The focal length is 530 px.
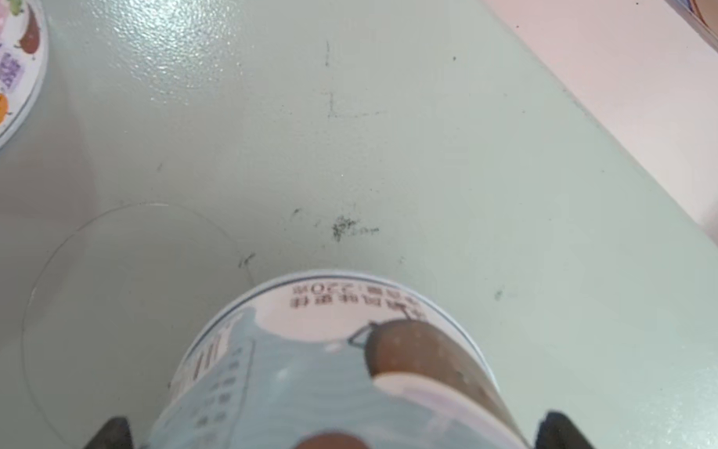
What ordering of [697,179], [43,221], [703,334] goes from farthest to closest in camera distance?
[697,179], [703,334], [43,221]

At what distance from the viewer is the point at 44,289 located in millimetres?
137

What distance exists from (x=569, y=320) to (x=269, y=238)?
87 millimetres

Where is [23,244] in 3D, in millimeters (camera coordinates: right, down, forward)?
(-90, 5, 137)

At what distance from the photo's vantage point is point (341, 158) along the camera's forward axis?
0.505ft

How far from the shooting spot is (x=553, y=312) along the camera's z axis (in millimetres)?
156

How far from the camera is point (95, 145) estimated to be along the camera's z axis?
5.67 inches

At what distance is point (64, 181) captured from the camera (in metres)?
0.141

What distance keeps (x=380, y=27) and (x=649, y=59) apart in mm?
544

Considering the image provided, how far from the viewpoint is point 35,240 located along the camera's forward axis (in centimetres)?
13.8

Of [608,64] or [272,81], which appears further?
[608,64]

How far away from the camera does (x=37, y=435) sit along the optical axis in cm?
13.2

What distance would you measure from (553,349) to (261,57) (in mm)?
115

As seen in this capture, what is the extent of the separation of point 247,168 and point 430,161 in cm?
5.4

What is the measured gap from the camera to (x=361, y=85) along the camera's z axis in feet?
0.519

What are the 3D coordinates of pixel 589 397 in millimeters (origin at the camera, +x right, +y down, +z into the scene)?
(61, 42, 154)

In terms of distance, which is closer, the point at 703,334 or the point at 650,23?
the point at 703,334
